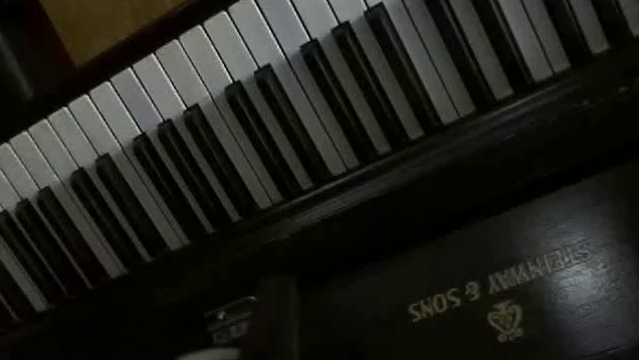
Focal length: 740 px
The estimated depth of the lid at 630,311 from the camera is 37.1 cm.
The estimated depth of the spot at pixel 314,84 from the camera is 55.3 cm.
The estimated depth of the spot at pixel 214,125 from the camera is 58.5 cm.
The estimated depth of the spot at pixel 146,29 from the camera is 59.7 cm.
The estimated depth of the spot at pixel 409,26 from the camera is 52.1 cm.
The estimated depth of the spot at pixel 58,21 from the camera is 145.6 cm.
